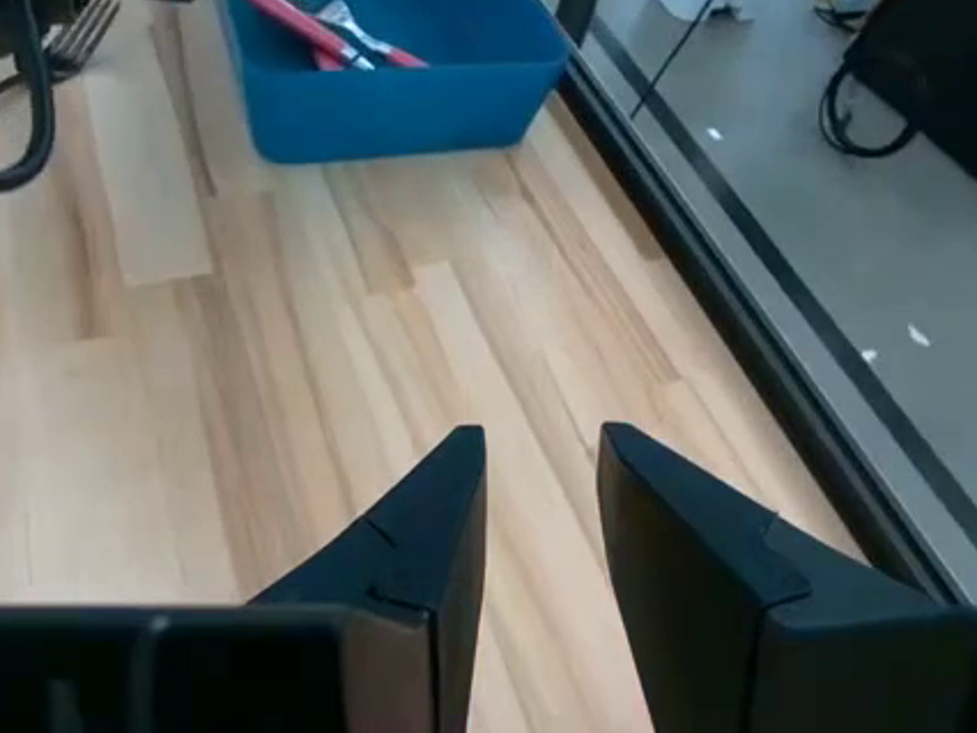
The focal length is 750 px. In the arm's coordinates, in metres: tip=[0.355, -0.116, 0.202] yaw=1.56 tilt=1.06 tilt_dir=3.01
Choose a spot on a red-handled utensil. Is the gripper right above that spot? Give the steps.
Red-handled utensil: pixel (313, 26)
Going straight down, the gripper lands: below the picture
Offset right in the picture ≈ -0.084 m
Offset up in the picture ≈ 0.389 m
Picture right, in the arm's axes = (cos(yaw), sin(yaw)) = (cos(1.56), sin(1.56)) = (0.011, 1.000)
Picture up, in the arm's axes = (-sin(yaw), cos(yaw)) = (-1.000, 0.011)
Move = offset right · picture right + offset up · picture up = -0.084 · (0.011, 1.000) + 0.389 · (-1.000, 0.011) = (-0.390, -0.080) m
Goal = tip + move = (0.355, -0.116) + (-0.390, -0.080) = (-0.035, -0.196) m
Length of the move = √((-0.390)² + (-0.080)²) = 0.398 m
Lined up (within 0.02 m)? 0.398 ≥ 0.02, so no
